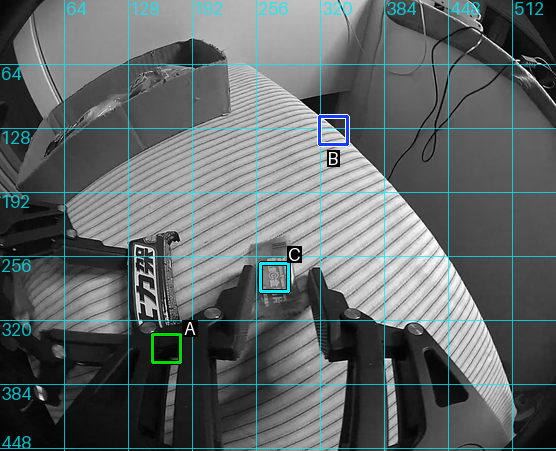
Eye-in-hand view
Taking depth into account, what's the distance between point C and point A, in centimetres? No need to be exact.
7 cm
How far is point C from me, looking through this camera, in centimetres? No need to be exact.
12 cm
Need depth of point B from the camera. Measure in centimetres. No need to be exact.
19 cm
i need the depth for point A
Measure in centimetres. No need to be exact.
6 cm
